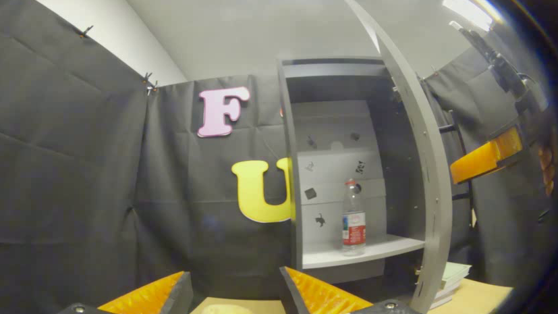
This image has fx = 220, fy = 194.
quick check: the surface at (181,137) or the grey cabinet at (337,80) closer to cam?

I'd say the grey cabinet at (337,80).

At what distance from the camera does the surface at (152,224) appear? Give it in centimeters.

It's about 85.3 cm away.

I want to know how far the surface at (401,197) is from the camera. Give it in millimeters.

Around 655 mm.

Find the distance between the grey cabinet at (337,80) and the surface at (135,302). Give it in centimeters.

Approximately 77.9 cm.

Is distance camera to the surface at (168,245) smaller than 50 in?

Yes

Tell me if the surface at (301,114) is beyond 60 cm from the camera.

Yes

